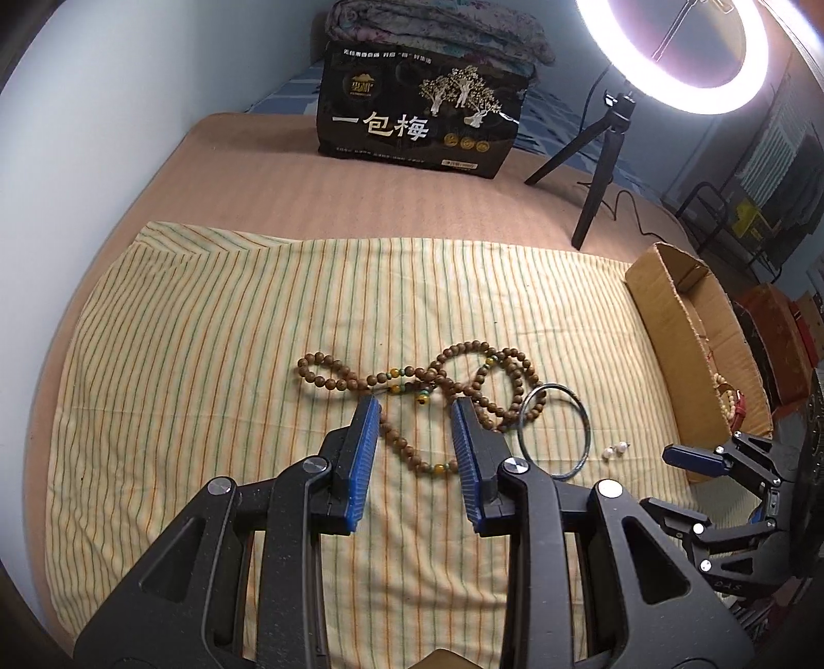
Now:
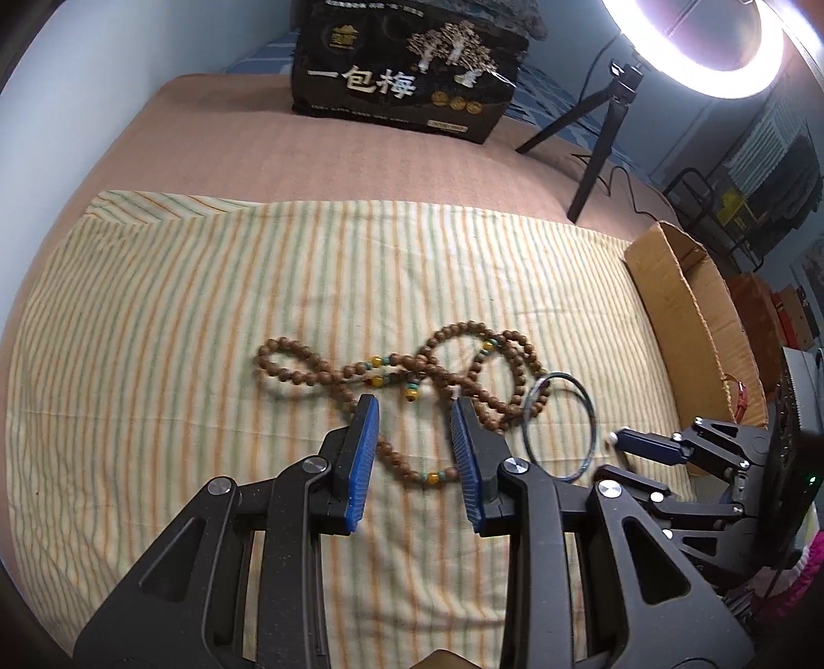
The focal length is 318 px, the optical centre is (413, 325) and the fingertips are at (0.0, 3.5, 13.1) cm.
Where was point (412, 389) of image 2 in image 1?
[422, 395]
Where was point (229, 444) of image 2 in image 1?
[272, 437]
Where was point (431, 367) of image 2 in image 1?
[440, 377]
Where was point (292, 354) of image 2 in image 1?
[326, 366]
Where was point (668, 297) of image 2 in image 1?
[663, 314]
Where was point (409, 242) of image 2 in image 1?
[424, 274]
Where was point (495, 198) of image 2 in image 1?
[502, 231]
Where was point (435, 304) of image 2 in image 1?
[446, 326]
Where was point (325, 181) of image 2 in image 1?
[350, 220]
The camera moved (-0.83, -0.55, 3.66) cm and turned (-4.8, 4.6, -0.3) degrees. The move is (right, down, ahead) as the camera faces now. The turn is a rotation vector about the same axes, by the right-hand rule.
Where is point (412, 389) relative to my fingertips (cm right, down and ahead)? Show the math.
Match in image 1: (422, 395)
Lens distortion: small
Without the rotation = (422, 395) rotated by (4.8, -4.6, 0.3) degrees = (396, 368)
Disparity in y = 368 - 389 = -21 px
Pixels from centre = 368 - 325 = 43 px
Depth = (focal length * move down - pixels from centre * move ahead) / disparity = (318 * (-0.55) - 43 * 3.66) / (-21) = (-174.9 - 157.38) / (-21) = -332.28 / (-21) = 15.8 cm
Right of the camera = (x - centre x) * depth / focal length = (412 - 413) * 15.8 / 318 = 0.0 cm
Down from the camera = (y - centre y) * depth / focal length = (389 - 325) * 15.8 / 318 = 3.2 cm
Offset = (right, down, depth) - fingertips = (0.0, 3.2, 15.8) - (0.0, 3.5, 13.1) = (0.0, -0.3, 2.7) cm
Between the fingers? no
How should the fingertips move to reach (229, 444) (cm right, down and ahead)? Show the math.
Match in image 1: (272, 437)
Lens distortion: too large to triangulate
Depth by eye ~ 12.4 cm
Right of the camera ~ -8.6 cm
Down from the camera ~ 5.6 cm
Offset = (right, down, depth) - fingertips = (-8.6, 5.6, 12.4) - (0.0, 3.5, 13.1) = (-8.6, 2.1, -0.7) cm
Between the fingers? no
